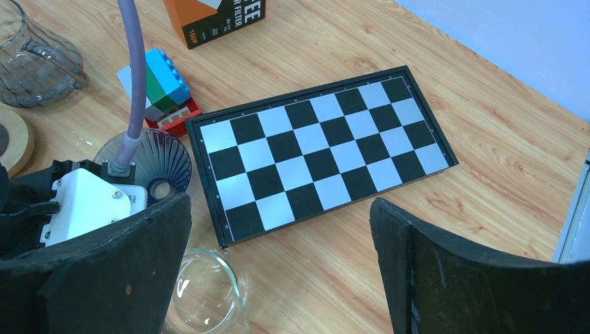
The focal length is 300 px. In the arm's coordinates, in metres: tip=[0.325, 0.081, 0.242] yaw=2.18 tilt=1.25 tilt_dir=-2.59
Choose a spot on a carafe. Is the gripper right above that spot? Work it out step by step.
Carafe: at (35, 56)
Where the gripper would land: (259, 246)
Error right in the image: about -0.248 m
Error up in the image: about 0.186 m
Image right, in the arm's axes = (cos(yaw), sin(yaw)) = (cos(2.18), sin(2.18)) = (-0.572, 0.820)
Image up, in the arm's axes = (-sin(yaw), cos(yaw)) = (-0.820, -0.572)
Move = error right * image right + error up * image up = -0.248 * (-0.572, 0.820) + 0.186 * (-0.820, -0.572) = (-0.011, -0.310) m
New position = tip + move = (0.325, 0.081) + (-0.011, -0.310) = (0.314, -0.229) m
Distance to move = sqrt((-0.011)^2 + (-0.310)^2) = 0.310 m
Lined up (within 0.02 m)? 0.310 >= 0.02, so no
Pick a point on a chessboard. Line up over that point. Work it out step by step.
Chessboard: at (320, 149)
Where the gripper would land: (259, 246)
Error right in the image: about 0.070 m
Error up in the image: about 0.112 m
Image right, in the arm's axes = (cos(yaw), sin(yaw)) = (cos(2.18), sin(2.18)) = (-0.572, 0.820)
Image up, in the arm's axes = (-sin(yaw), cos(yaw)) = (-0.820, -0.572)
Move = error right * image right + error up * image up = 0.070 * (-0.572, 0.820) + 0.112 * (-0.820, -0.572) = (-0.132, -0.007) m
New position = tip + move = (0.325, 0.081) + (-0.132, -0.007) = (0.193, 0.074) m
Distance to move = sqrt((-0.132)^2 + (-0.007)^2) = 0.132 m
Lined up before the move (within 0.02 m)? 0.132 >= 0.02, so no
